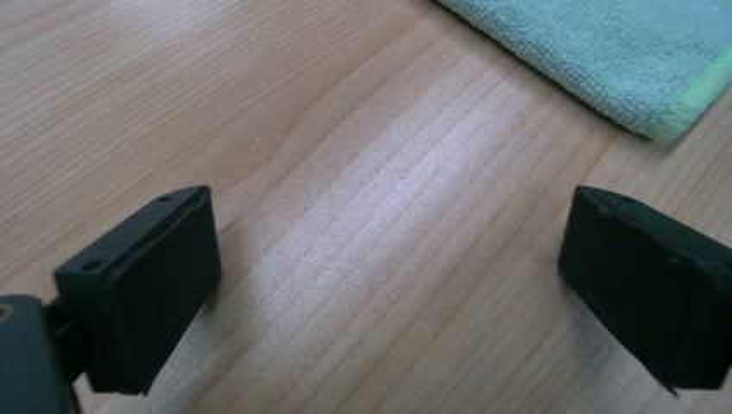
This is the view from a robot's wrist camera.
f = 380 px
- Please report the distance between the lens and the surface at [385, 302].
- 9.6 centimeters
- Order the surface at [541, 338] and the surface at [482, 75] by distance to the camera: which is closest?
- the surface at [541, 338]
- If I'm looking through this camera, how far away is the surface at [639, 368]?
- 9.1 centimeters
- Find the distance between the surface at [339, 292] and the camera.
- 9.7 centimeters
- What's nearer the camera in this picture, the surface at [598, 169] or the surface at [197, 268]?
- the surface at [197, 268]
